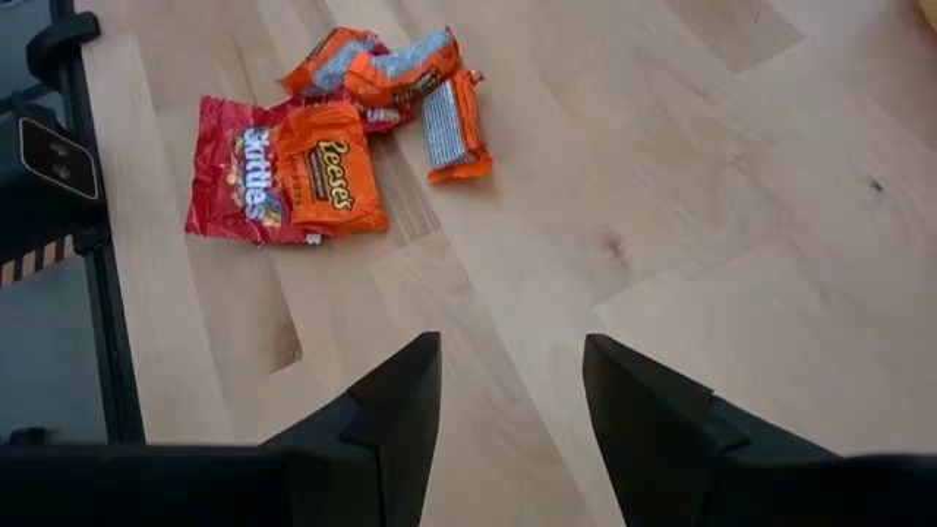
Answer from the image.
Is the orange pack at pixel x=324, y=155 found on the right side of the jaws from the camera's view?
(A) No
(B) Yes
(A) No
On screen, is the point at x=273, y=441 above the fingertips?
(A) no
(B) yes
(A) no
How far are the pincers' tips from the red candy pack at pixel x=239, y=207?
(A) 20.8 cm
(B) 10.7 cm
(A) 20.8 cm
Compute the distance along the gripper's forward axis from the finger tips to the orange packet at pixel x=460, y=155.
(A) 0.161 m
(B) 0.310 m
(A) 0.161 m
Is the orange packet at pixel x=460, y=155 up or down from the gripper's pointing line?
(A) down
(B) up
(B) up
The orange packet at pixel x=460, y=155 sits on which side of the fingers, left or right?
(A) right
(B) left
(B) left
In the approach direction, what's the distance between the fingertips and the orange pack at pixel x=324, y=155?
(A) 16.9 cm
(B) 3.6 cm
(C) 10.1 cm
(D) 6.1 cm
(A) 16.9 cm
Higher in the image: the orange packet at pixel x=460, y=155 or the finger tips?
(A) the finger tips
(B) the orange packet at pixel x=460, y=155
(B) the orange packet at pixel x=460, y=155
